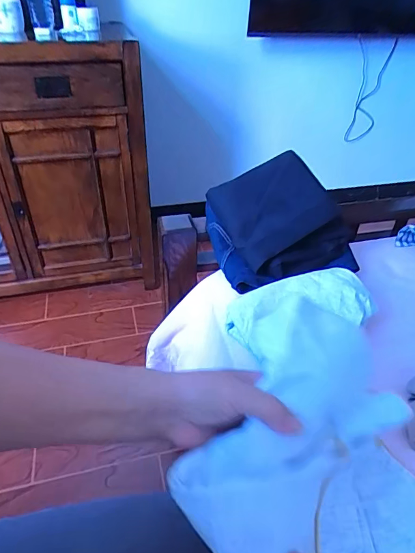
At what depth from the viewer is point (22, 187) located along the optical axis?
128.5 centimetres

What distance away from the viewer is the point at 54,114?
1.181 m

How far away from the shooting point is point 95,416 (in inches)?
12.40

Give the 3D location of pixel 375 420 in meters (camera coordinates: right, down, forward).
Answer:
(0.160, 0.137, 0.378)

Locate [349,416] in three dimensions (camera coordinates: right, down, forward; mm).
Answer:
(131, 129, 365)

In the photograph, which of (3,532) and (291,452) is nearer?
(291,452)

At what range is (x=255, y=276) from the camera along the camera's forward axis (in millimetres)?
653

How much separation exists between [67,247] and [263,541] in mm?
1287

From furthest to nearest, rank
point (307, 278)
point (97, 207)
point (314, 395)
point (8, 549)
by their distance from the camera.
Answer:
point (97, 207)
point (307, 278)
point (8, 549)
point (314, 395)

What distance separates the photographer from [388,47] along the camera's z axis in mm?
1556

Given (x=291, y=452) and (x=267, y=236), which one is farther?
(x=267, y=236)

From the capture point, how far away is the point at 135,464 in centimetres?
103.2

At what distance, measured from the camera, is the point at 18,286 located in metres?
1.446

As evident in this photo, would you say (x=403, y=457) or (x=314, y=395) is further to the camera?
(x=403, y=457)

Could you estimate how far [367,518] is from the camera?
382 millimetres

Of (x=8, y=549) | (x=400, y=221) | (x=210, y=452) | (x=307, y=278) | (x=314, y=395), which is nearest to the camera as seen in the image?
(x=210, y=452)

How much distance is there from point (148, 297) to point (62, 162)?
58.2cm

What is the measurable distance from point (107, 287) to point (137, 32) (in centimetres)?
104.7

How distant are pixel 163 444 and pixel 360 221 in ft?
2.456

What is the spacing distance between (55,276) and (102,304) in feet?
0.650

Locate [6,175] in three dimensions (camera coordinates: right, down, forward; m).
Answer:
(-0.628, -0.317, 1.241)

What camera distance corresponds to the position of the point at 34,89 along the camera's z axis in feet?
3.725

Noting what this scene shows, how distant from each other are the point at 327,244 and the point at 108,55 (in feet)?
2.805
